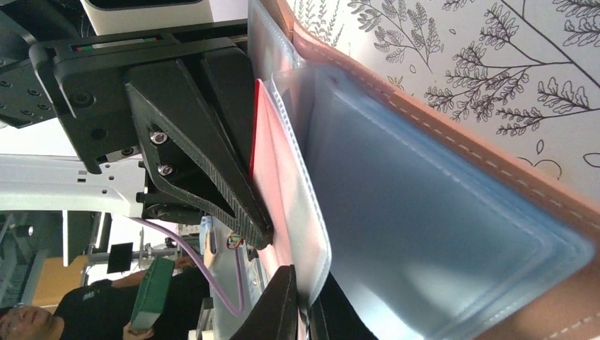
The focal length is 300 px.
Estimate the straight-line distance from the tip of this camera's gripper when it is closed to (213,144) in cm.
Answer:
5.7

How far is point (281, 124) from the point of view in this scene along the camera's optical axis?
0.08m

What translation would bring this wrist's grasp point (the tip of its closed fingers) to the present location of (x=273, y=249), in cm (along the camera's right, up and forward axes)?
(-1.2, 0.5, 1.8)

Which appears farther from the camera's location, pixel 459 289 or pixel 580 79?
pixel 580 79

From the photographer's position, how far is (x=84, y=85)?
0.11m

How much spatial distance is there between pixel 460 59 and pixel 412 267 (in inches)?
4.15

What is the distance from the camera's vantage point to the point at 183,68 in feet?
0.38

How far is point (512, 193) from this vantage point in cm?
6.6

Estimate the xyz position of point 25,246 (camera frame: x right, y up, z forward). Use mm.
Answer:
(-2490, -667, 2710)

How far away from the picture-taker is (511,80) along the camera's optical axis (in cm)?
11.7

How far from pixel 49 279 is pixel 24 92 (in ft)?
11.56

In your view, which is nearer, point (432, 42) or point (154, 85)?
point (154, 85)

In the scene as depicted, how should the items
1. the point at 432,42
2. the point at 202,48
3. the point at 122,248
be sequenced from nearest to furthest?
the point at 202,48 → the point at 432,42 → the point at 122,248

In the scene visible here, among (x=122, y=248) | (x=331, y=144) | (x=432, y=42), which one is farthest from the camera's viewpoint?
(x=122, y=248)

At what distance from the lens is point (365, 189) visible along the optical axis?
0.09 m

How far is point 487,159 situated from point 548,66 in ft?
0.22

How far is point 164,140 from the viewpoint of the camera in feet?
0.42

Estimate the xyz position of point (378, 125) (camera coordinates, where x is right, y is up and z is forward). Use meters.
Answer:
(0.020, 0.013, 0.080)

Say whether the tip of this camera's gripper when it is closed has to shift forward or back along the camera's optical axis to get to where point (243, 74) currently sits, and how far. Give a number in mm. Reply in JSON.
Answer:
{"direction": "forward", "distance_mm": 31}

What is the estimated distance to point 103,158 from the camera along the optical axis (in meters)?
0.15

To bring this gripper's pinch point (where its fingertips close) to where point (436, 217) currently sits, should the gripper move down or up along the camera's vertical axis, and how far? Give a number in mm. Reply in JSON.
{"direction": "up", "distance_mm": 23}

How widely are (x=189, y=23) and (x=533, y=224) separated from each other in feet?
0.48

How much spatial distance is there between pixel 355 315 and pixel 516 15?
0.13m

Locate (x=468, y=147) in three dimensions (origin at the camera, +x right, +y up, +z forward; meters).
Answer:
(0.039, 0.006, 0.071)

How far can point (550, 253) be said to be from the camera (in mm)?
58

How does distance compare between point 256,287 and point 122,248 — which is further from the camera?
point 122,248

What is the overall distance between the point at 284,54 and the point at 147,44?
6.0cm
